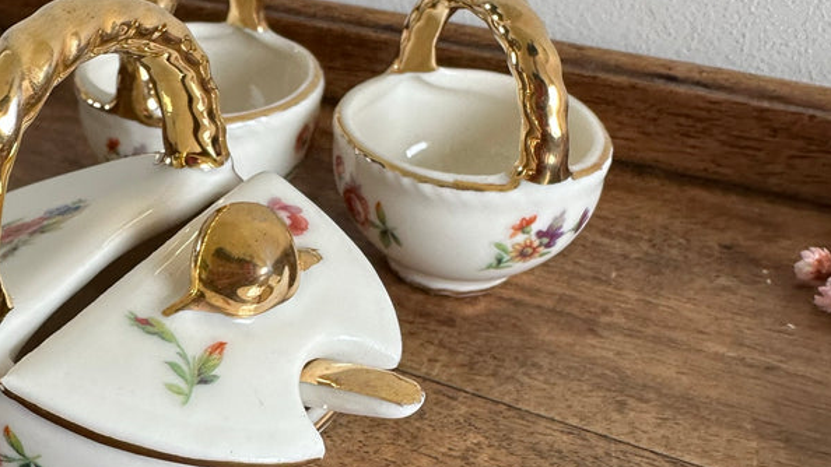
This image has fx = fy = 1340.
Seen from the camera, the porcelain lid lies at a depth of 8.2 inches.
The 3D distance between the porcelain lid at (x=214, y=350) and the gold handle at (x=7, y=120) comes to 1.8 inches.
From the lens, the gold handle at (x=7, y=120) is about 7.8 inches away.
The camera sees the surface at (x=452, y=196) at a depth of 10.9 inches.
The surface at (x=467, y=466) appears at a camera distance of 10.3 inches.
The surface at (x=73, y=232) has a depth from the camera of 8.9 inches.
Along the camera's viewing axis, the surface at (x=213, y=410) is 7.9 inches out.
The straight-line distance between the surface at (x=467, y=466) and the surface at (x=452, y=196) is 2.2 inches.
